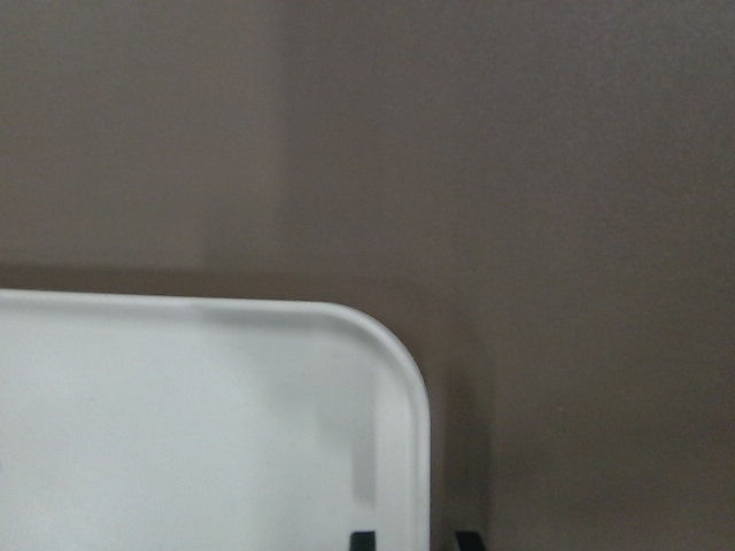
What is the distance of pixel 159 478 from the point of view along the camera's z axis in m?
0.190

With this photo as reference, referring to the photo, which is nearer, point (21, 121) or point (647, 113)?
point (647, 113)

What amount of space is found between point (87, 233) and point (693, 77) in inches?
8.15

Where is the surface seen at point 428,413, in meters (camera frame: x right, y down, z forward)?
(0.019, 0.043, 0.165)

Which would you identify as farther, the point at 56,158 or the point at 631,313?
the point at 56,158

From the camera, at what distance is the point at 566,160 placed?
149mm

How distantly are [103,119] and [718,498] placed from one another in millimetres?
234

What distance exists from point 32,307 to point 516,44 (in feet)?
0.617

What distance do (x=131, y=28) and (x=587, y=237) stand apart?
16.9cm

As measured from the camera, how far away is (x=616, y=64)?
142 millimetres

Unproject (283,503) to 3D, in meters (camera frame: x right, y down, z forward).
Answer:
(-0.029, 0.078, 0.180)

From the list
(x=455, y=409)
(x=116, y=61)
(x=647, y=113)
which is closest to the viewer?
(x=647, y=113)

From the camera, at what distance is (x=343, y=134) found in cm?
16.8

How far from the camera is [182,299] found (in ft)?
0.581

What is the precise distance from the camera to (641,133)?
0.142m

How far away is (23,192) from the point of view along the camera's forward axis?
0.213 m

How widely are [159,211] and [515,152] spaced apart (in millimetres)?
125

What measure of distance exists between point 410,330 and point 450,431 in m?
0.034

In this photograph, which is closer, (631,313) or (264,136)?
(631,313)

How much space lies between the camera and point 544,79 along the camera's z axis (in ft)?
0.485

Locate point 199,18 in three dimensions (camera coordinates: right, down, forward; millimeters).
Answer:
(-57, -86, 179)

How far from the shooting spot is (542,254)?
0.153 meters

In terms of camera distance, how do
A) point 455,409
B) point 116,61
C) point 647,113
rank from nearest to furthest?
point 647,113
point 455,409
point 116,61
